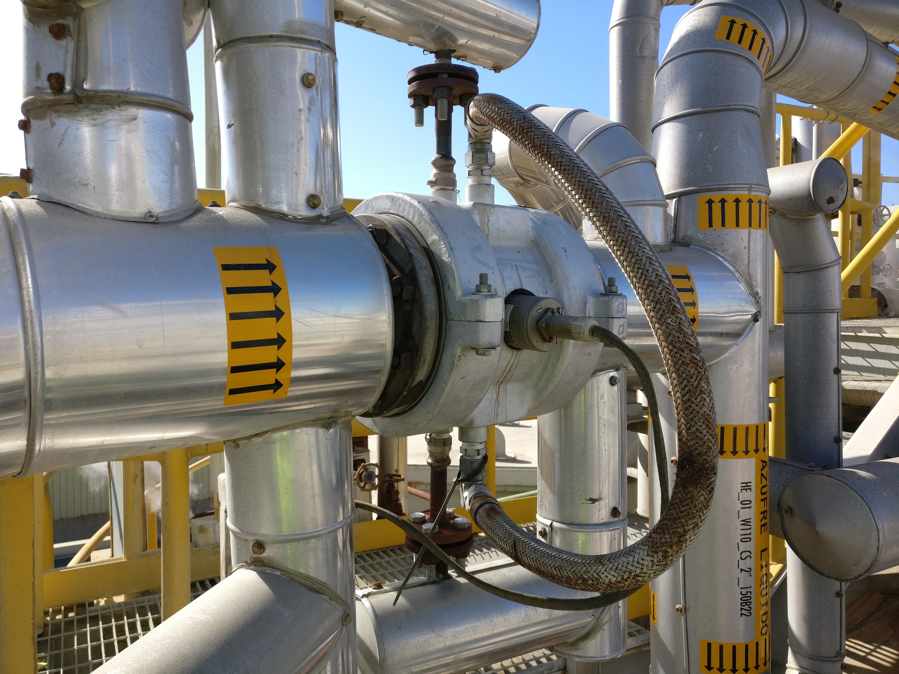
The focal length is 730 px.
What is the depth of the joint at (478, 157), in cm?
92.0
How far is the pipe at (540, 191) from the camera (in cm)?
120.3
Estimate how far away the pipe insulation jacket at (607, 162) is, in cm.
120.3
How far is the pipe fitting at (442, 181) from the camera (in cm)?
88.8
